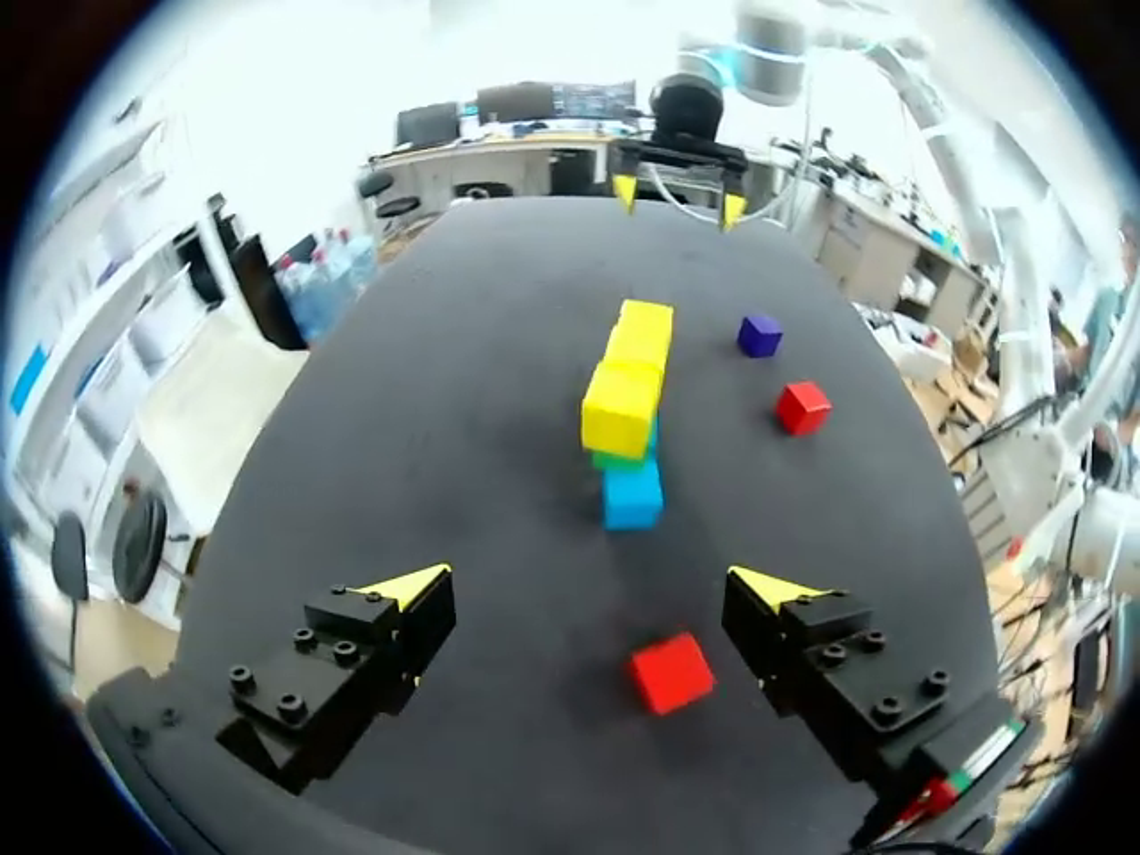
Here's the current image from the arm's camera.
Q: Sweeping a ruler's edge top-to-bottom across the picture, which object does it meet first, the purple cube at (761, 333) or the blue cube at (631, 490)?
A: The purple cube.
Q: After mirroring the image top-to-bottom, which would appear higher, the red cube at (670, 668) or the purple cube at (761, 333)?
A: The red cube.
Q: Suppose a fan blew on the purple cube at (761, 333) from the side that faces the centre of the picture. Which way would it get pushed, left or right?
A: Right.
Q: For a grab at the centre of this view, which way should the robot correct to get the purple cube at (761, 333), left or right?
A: Right.
